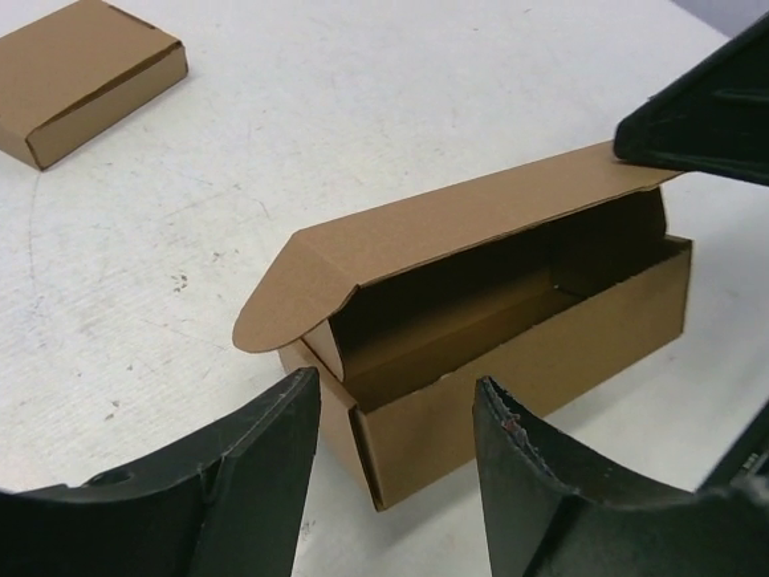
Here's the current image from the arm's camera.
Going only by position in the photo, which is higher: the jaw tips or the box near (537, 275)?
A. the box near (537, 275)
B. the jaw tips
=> A
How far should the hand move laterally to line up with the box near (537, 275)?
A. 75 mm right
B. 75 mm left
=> A
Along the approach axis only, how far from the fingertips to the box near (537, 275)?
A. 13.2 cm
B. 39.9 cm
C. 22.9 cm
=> A
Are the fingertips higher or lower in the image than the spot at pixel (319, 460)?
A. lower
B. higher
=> B
